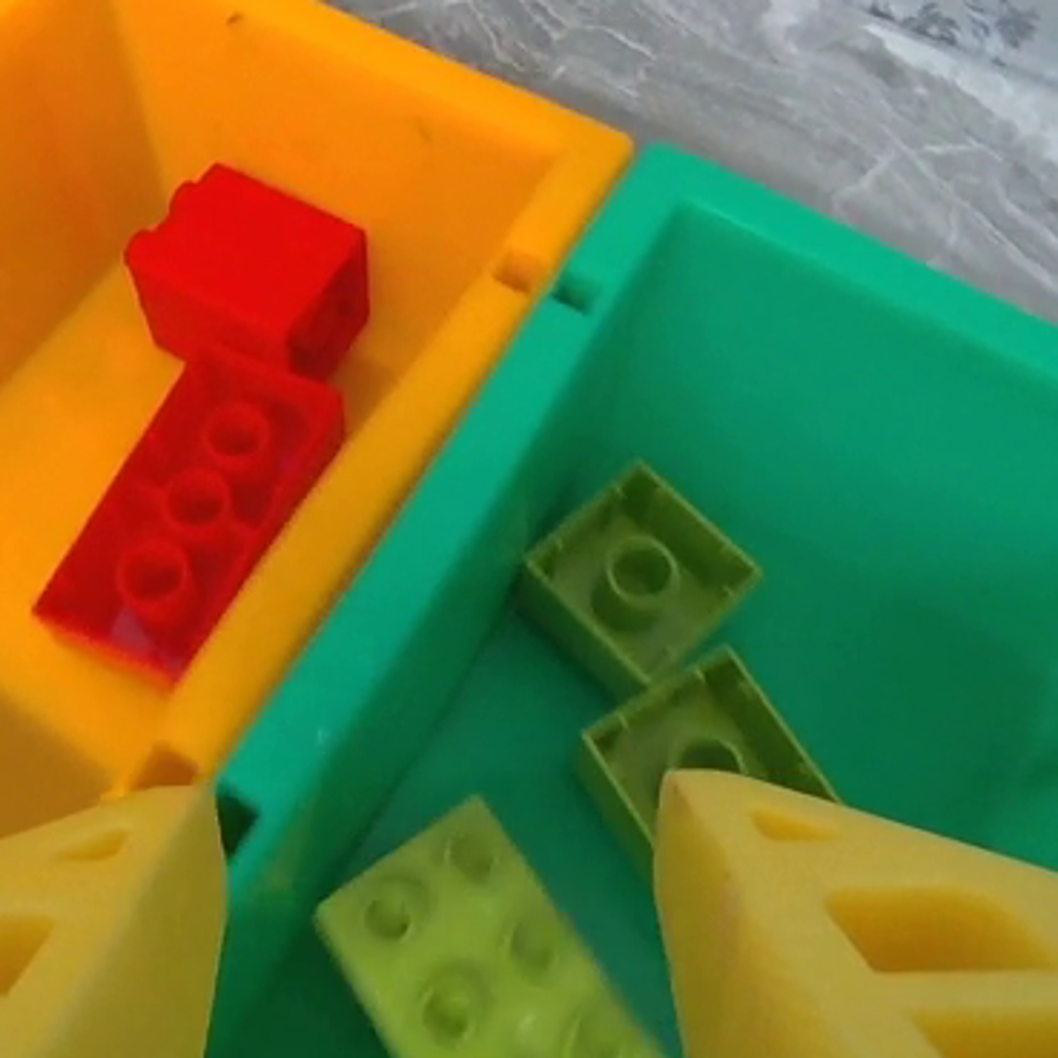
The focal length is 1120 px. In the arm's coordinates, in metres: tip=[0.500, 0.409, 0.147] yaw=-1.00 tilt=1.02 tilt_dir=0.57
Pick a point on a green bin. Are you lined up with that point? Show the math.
Green bin: at (996, 465)
Where the gripper would land, going straight down: (435, 968)
Gap right in the picture ≈ 0.090 m
Gap up in the picture ≈ 0.067 m
Picture right, in the arm's axes = (cos(yaw), sin(yaw)) = (cos(-1.00), sin(-1.00)) = (0.540, -0.841)
Picture up, in the arm's axes = (-sin(yaw), cos(yaw)) = (0.841, 0.540)
Move = gap right × picture right + gap up × picture up = 0.090 × (0.540, -0.841) + 0.067 × (0.841, 0.540) = (0.105, -0.040) m
New position = tip + move = (0.500, 0.409) + (0.105, -0.040) = (0.605, 0.369) m
Distance to move = √(0.105² + (-0.040)²) = 0.112 m
Lined up (within 0.02 m)? 0.112 ≥ 0.02, so no
